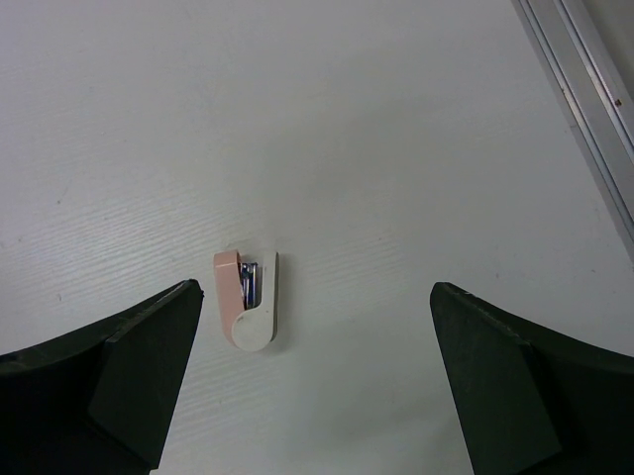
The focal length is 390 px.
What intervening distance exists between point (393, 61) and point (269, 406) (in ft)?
0.881

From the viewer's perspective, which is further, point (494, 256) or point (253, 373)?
point (494, 256)

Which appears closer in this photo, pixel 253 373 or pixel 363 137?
pixel 253 373

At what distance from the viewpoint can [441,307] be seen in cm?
13.7

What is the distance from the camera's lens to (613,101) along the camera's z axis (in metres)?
0.321

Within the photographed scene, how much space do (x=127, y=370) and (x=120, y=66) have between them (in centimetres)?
27.7

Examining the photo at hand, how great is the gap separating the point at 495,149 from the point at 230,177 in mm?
199

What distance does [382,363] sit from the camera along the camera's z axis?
262mm

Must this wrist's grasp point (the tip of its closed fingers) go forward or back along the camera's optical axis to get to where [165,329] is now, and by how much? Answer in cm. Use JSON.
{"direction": "back", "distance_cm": 3.2}

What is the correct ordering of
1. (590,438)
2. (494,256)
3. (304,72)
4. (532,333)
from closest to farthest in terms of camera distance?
(590,438), (532,333), (494,256), (304,72)

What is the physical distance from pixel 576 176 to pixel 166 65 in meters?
0.321

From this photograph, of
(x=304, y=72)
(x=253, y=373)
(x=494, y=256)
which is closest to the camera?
(x=253, y=373)

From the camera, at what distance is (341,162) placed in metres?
0.287

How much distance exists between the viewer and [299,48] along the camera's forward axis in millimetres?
302

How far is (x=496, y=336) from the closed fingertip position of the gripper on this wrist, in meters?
0.071

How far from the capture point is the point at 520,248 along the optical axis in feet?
0.919

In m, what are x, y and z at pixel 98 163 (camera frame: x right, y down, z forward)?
(-0.155, -0.052, 0.280)

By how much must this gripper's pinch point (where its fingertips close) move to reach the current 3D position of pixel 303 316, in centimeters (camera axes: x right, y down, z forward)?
(-0.7, 3.4, 11.7)

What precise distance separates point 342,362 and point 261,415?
6.3 centimetres

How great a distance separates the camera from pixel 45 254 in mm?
267

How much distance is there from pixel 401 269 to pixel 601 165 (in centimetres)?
18.4

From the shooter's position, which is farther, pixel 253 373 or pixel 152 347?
pixel 253 373

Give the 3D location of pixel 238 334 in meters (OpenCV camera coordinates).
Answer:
(-0.046, 0.061, 0.238)

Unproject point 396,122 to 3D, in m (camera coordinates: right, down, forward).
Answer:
(0.063, -0.086, 0.294)

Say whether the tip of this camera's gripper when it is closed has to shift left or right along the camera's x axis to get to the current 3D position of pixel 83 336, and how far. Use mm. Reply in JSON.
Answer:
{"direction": "left", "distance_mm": 54}

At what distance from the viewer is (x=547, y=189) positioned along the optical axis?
0.948 ft

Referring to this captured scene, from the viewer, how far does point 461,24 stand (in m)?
0.312
